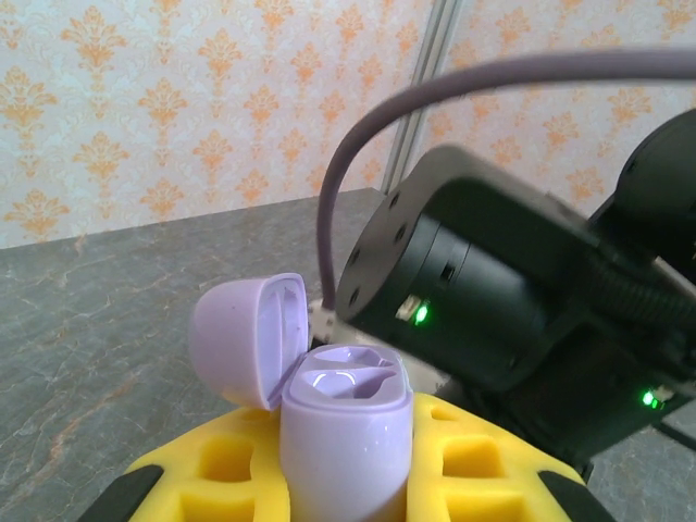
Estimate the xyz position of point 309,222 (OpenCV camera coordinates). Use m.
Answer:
(-0.054, -0.064, 0.688)

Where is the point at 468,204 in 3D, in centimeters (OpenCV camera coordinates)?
(3.5, -1.6, 11.8)

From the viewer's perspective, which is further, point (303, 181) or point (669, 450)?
point (303, 181)

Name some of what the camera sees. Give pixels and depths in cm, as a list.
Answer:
- case (344, 462): 5.7 cm

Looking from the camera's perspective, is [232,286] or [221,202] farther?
[221,202]

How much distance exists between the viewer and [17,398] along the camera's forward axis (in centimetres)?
32.2

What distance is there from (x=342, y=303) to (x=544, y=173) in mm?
669

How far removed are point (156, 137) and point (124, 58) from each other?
0.311ft

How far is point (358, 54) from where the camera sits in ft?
2.248

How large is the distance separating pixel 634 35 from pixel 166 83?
0.623 metres

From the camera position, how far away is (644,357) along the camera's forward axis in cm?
13.7

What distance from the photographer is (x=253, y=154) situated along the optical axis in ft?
2.107

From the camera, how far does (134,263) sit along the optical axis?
494mm

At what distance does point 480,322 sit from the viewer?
12.6cm

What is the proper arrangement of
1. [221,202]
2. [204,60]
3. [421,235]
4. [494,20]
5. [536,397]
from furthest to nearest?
1. [494,20]
2. [221,202]
3. [204,60]
4. [536,397]
5. [421,235]

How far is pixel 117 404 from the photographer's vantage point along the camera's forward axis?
1.108 ft

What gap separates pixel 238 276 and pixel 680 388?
0.450 m

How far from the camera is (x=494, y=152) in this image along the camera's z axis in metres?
0.756
